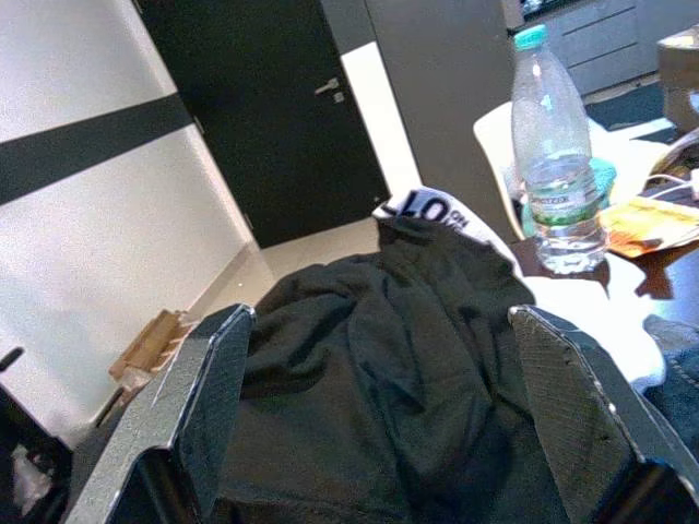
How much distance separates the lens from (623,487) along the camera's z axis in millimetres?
69

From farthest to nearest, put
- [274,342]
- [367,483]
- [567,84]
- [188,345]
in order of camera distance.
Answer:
[567,84]
[274,342]
[367,483]
[188,345]

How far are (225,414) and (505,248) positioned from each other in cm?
21.9

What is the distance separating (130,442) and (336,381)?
12.6cm

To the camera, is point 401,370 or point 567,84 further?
point 567,84

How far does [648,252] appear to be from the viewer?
18.19 inches

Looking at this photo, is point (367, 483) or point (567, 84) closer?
point (367, 483)

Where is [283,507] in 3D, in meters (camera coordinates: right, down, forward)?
(-0.024, 0.084, 0.152)

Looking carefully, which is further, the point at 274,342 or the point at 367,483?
the point at 274,342

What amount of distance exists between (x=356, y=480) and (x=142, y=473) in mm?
106

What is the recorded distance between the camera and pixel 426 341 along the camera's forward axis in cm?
20.7

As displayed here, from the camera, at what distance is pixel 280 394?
19.3cm

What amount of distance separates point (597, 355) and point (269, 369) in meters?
0.144

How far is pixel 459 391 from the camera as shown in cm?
18.3

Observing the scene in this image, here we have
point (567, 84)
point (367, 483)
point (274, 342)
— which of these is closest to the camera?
point (367, 483)

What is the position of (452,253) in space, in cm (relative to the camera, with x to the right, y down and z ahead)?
(5.9, -0.4, 26.7)

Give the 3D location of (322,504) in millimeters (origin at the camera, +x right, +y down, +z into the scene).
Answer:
(-11, 83, 151)

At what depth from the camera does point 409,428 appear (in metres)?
0.175

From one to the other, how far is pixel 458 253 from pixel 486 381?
0.094 metres

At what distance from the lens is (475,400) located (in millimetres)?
178

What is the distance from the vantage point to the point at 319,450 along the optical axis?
0.166 metres

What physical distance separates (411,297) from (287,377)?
76 millimetres

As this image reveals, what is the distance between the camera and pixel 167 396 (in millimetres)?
74
